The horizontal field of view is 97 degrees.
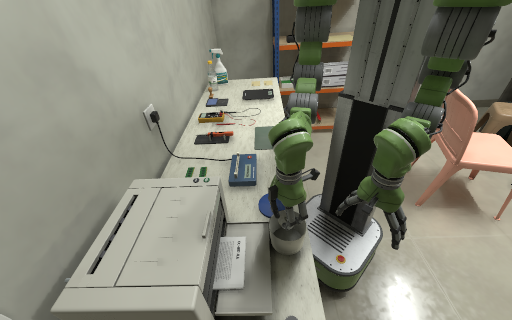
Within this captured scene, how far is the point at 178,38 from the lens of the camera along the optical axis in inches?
51.48

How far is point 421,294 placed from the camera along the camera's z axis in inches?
48.62

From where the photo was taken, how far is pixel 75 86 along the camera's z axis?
1.884 feet

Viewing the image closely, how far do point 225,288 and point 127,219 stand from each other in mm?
295

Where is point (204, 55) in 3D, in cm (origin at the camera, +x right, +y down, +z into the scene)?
(-43.0, -87.3, 188.8)

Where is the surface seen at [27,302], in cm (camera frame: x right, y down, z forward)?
(-44.5, 27.8, 44.0)

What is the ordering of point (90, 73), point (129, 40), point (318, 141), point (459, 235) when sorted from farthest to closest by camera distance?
point (318, 141) → point (459, 235) → point (129, 40) → point (90, 73)

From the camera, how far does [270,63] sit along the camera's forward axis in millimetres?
2565

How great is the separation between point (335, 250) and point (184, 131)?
104.9 cm

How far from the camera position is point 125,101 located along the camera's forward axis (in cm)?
78.0

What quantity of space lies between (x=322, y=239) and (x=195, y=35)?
162.5cm

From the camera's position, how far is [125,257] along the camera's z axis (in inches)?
18.59

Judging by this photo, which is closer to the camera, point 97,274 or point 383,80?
point 97,274

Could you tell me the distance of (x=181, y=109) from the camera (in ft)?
4.293

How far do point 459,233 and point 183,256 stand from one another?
185.5 cm

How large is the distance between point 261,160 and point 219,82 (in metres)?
1.063

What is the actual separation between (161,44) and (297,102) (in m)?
0.791

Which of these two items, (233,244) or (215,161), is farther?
(215,161)

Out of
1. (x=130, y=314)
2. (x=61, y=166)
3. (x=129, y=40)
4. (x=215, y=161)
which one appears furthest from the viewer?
(x=215, y=161)

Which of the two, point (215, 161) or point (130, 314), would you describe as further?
point (215, 161)

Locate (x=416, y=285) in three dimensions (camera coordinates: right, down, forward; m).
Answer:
(0.904, 0.707, 1.272)

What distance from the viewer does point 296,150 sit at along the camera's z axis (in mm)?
450

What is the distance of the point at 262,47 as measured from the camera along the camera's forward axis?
246.4 cm
